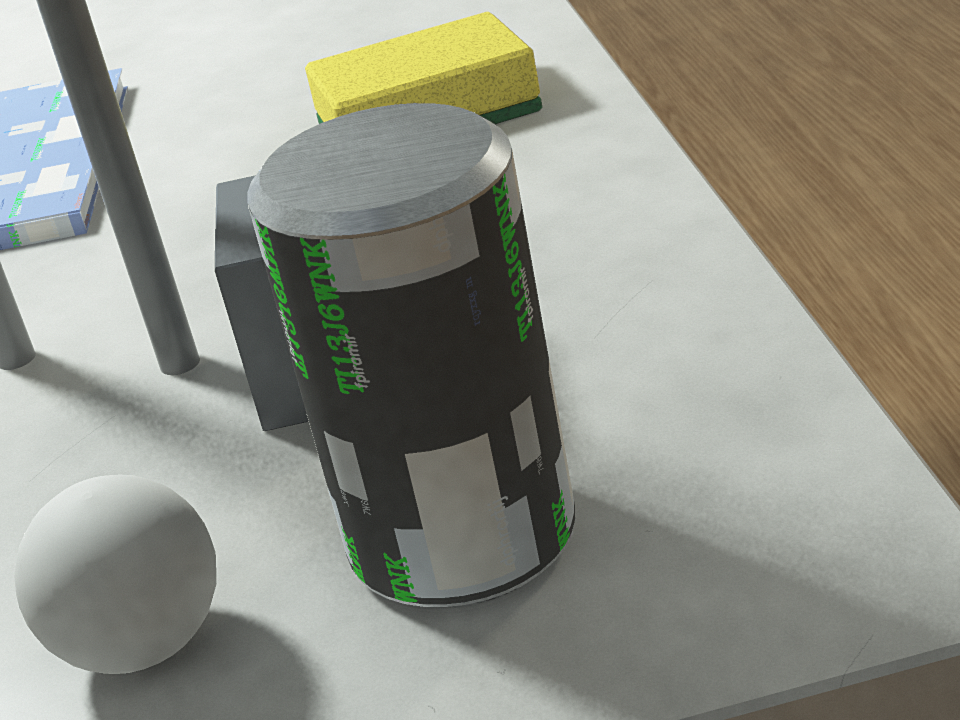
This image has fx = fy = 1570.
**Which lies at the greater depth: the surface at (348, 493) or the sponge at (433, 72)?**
The sponge at (433, 72) lies farther out.

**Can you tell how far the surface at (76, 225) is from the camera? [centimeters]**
Somewhere near 65.9 cm.

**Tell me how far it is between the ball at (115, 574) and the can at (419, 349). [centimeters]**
It comes to 9.7 cm.

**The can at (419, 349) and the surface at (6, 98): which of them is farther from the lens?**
That's the surface at (6, 98).

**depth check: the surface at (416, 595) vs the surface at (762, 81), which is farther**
The surface at (762, 81) lies farther out.

